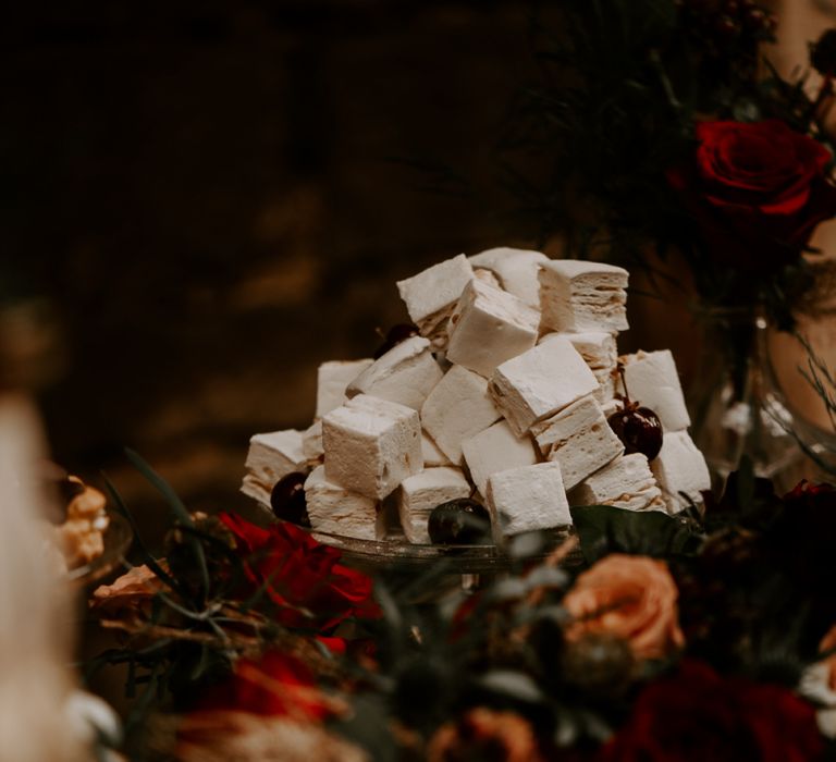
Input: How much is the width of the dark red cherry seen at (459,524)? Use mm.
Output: Approx. 25 millimetres.
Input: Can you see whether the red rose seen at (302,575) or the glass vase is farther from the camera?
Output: The glass vase.
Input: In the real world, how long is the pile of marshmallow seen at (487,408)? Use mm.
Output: Approx. 190 millimetres.
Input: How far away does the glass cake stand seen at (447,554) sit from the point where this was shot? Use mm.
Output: Approx. 652 millimetres.
